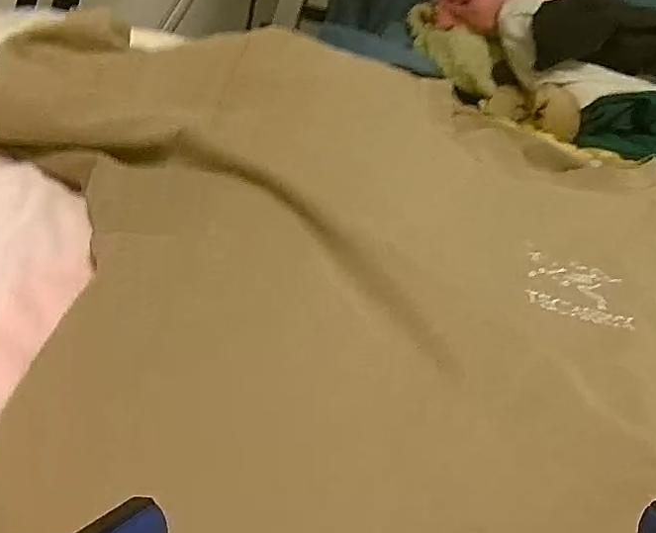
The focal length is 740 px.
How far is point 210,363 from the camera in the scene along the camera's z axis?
260 millimetres

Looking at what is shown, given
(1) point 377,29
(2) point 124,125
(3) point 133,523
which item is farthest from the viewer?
(1) point 377,29

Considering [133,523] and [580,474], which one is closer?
[133,523]

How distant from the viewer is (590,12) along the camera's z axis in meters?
1.057

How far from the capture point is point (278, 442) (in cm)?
23.8

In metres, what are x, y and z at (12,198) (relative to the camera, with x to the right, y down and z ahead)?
(-0.147, -0.034, 0.322)

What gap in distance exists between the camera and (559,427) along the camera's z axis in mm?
274

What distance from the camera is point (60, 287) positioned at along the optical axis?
287 mm

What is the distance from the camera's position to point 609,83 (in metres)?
1.063

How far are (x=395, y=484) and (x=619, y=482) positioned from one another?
0.091 metres

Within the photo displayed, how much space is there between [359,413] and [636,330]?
0.603ft

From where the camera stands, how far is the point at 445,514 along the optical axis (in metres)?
0.225

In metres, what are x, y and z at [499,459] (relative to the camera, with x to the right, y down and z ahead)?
(0.060, 0.068, 0.252)

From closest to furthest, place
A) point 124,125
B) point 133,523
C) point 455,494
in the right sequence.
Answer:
point 133,523
point 455,494
point 124,125

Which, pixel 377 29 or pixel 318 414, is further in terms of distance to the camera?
pixel 377 29

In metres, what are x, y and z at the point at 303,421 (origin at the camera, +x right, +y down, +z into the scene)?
(-0.009, 0.052, 0.248)

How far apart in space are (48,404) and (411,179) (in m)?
0.236

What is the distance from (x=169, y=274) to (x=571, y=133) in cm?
94.6

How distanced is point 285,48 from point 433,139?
10.5cm

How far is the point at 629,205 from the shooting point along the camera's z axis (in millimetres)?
483

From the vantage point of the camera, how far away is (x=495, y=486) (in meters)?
0.241

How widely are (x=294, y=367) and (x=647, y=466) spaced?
0.143m
